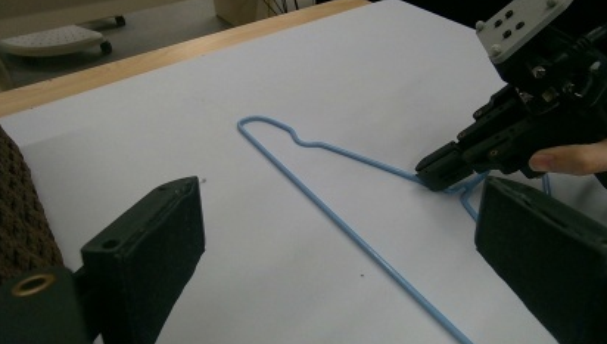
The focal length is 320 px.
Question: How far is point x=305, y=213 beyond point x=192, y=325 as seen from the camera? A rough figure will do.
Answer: 6 cm behind.

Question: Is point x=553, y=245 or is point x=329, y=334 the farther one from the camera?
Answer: Point x=329, y=334 is the more distant one.

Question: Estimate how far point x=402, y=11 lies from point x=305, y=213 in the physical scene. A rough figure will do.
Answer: It's about 47 cm.

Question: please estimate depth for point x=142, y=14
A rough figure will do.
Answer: Its depth is about 187 cm.

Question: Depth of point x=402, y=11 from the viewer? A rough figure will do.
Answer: The depth is 56 cm.

